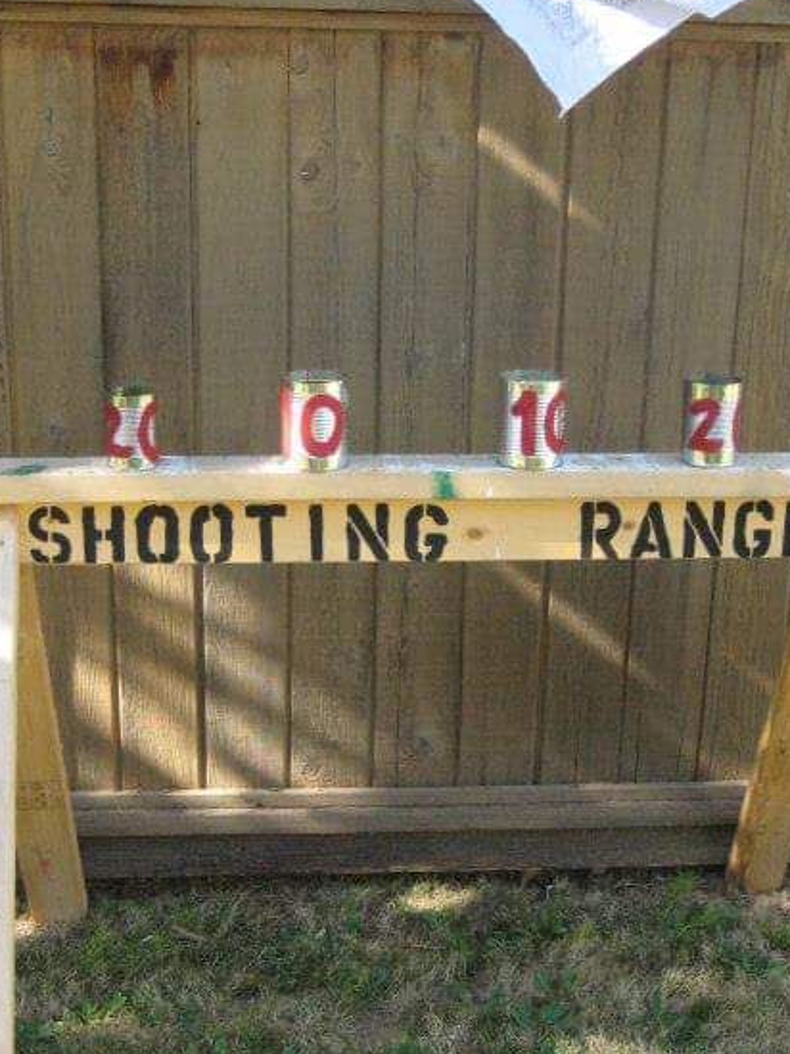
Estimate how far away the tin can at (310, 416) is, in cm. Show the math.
Endpoints: (313, 374), (313, 470)
True size ~ 15.4 cm
Size in pixels = 470 - 374 = 96 px
Focal length ~ 1670 px
Distance from the camera = focal length * true size / size in pixels = 1670 * 15.4 / 96 = 267.9 cm
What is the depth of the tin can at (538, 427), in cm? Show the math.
Endpoints: (533, 374), (530, 470)
True size ~ 15.8 cm
Size in pixels = sqrt((533 - 530)**2 + (470 - 374)**2) = 96 px
Distance from the camera = focal length * true size / size in pixels = 1670 * 15.8 / 96 = 274.9 cm
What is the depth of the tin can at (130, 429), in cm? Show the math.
Endpoints: (134, 388), (134, 469)
True size ~ 13.1 cm
Size in pixels = 469 - 388 = 81 px
Distance from the camera = focal length * true size / size in pixels = 1670 * 13.1 / 81 = 270.1 cm
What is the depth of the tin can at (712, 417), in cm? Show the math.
Endpoints: (715, 377), (707, 466)
True size ~ 15.1 cm
Size in pixels = sqrt((715 - 707)**2 + (466 - 377)**2) = 89 px
Distance from the camera = focal length * true size / size in pixels = 1670 * 15.1 / 89 = 283.3 cm
